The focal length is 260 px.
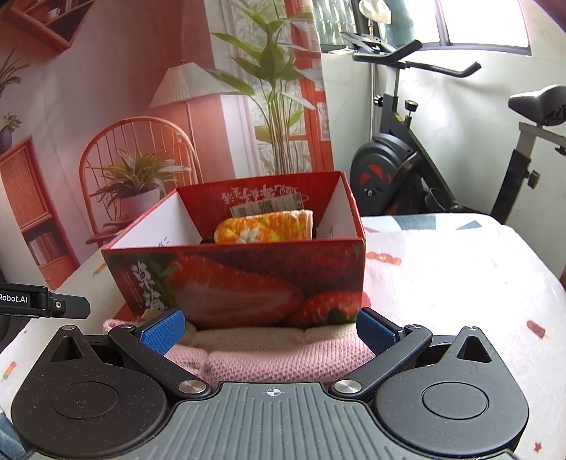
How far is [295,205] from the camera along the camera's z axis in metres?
0.443

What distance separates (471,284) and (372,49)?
92.2 centimetres

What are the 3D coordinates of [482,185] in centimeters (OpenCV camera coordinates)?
(88.0, -25.9, 81.2)

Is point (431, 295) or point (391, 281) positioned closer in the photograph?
point (431, 295)

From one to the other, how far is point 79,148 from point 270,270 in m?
0.799

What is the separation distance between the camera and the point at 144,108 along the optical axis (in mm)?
669

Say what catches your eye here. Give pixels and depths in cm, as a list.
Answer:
- cloth (268,360): 20.9 cm

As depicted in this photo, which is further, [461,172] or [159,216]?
[461,172]

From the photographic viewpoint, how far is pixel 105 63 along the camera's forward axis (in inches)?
21.44

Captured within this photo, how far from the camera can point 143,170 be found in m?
0.758

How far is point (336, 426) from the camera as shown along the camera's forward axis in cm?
4.4

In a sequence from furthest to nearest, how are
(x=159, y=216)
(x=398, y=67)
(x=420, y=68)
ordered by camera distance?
(x=420, y=68) → (x=398, y=67) → (x=159, y=216)

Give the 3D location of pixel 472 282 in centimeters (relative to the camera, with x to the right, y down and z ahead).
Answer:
(29.7, 5.2, 30.4)

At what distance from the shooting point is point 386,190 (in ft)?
3.378

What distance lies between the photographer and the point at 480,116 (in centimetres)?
70.1

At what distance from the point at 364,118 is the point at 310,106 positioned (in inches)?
23.52

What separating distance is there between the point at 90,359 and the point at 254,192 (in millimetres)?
409

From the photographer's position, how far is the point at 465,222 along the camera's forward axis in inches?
18.18
